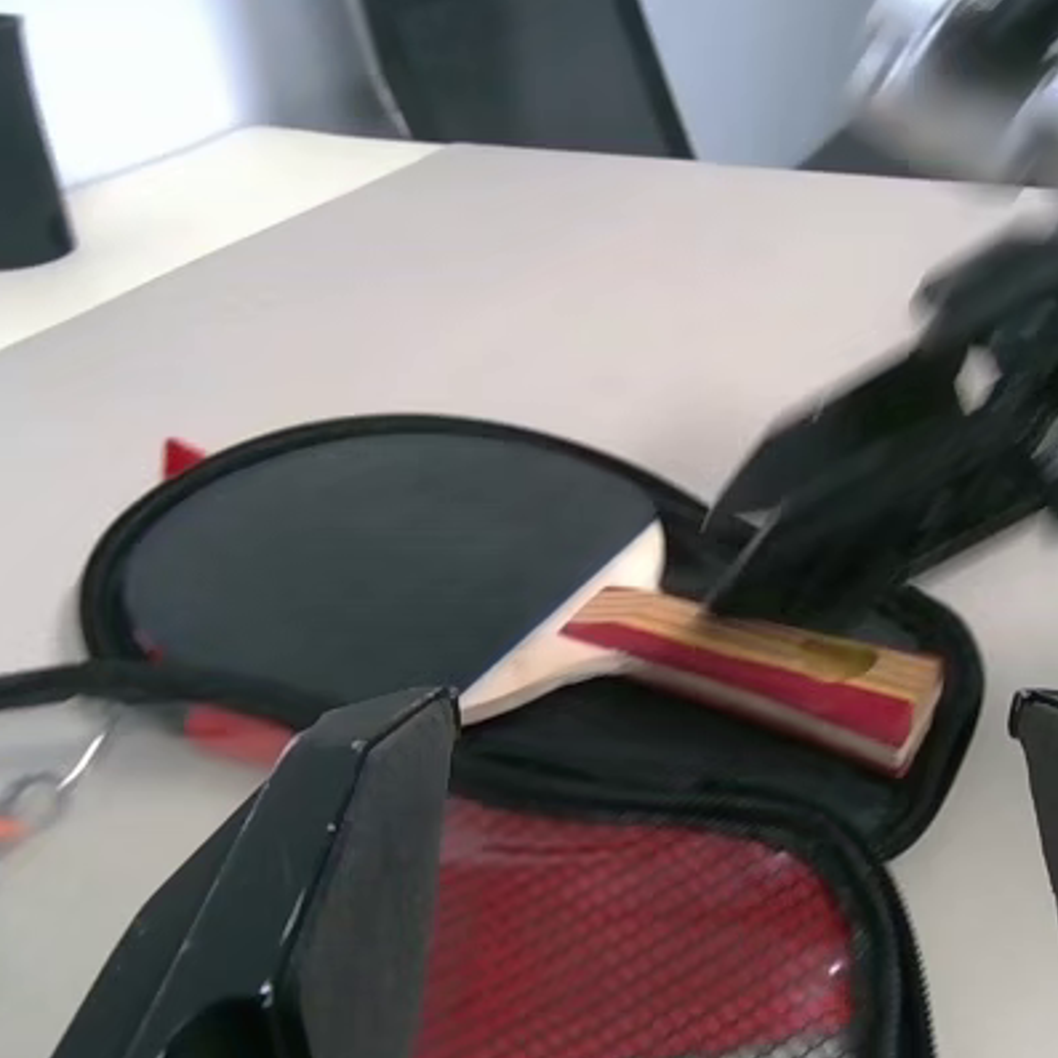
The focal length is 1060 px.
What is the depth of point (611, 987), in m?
0.202
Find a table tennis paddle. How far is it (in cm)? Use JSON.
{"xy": [856, 696], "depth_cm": 24.3}
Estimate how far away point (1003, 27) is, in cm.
20.2
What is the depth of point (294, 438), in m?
0.391
